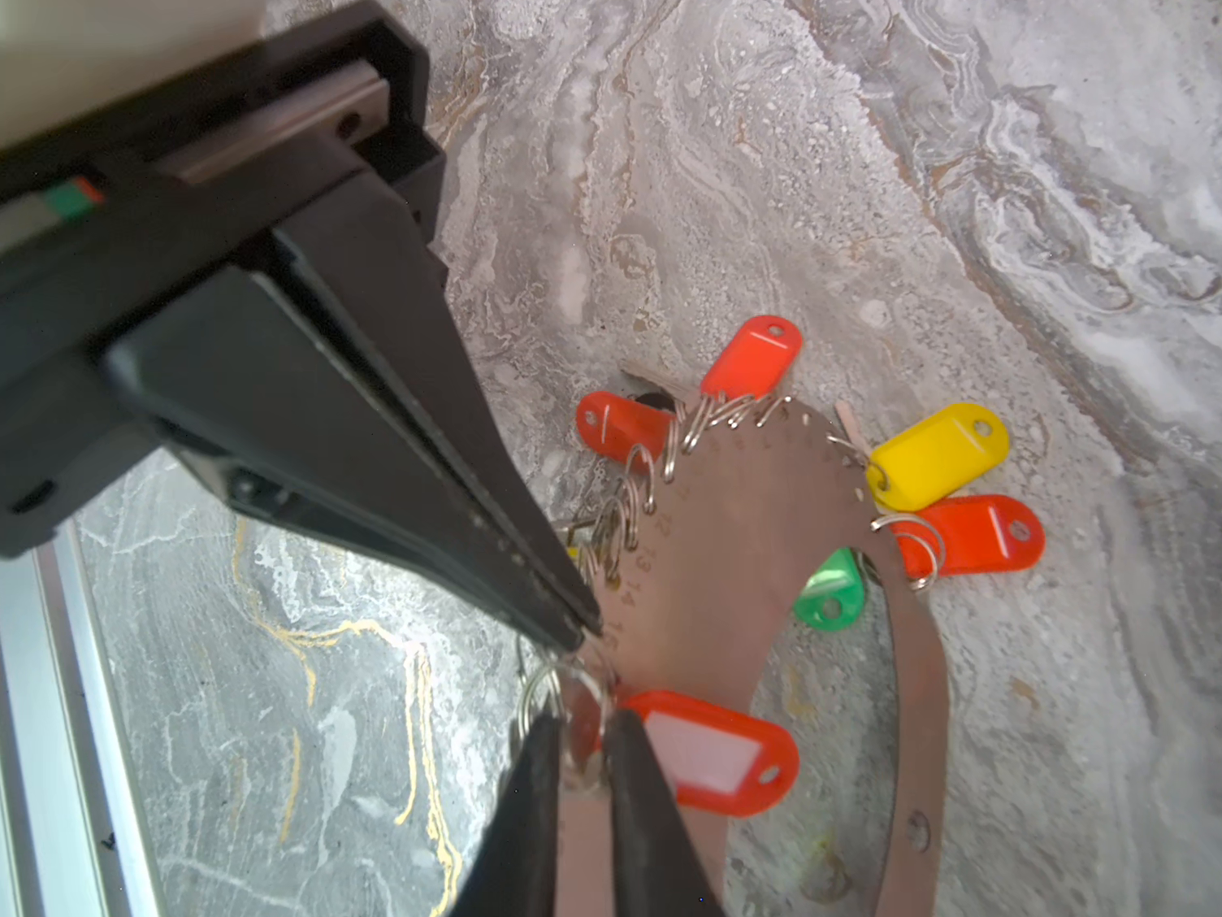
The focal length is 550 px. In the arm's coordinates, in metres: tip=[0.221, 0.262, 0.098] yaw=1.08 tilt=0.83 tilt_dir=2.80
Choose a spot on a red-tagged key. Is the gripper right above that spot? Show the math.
Red-tagged key: pixel (708, 752)
Going straight down, the gripper lands at: (582, 736)
Gap right in the picture ~ 0.023 m
Gap up in the picture ~ -0.005 m
Picture right, in the arm's axes = (cos(yaw), sin(yaw)) = (cos(1.08), sin(1.08)) = (0.471, 0.882)
Picture up, in the arm's axes = (-sin(yaw), cos(yaw)) = (-0.882, 0.471)
Move = gap right * picture right + gap up * picture up = 0.023 * (0.471, 0.882) + (-0.005) * (-0.882, 0.471) = (0.015, 0.018) m
Goal = tip + move = (0.221, 0.262) + (0.015, 0.018) = (0.236, 0.280) m
Length of the move = sqrt(0.015**2 + 0.018**2) = 0.023 m
Lined up (within 0.02 m)? 0.023 >= 0.02, so no
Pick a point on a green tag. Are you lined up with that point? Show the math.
Green tag: pixel (833, 589)
Going straight down, the gripper lands at: (582, 736)
Gap right in the picture ~ 0.063 m
Gap up in the picture ~ 0.028 m
Picture right, in the arm's axes = (cos(yaw), sin(yaw)) = (cos(1.08), sin(1.08)) = (0.471, 0.882)
Picture up, in the arm's axes = (-sin(yaw), cos(yaw)) = (-0.882, 0.471)
Move = gap right * picture right + gap up * picture up = 0.063 * (0.471, 0.882) + 0.028 * (-0.882, 0.471) = (0.005, 0.069) m
Goal = tip + move = (0.221, 0.262) + (0.005, 0.069) = (0.226, 0.331) m
Length of the move = sqrt(0.005**2 + 0.069**2) = 0.069 m
Lined up (within 0.02 m)? 0.069 >= 0.02, so no
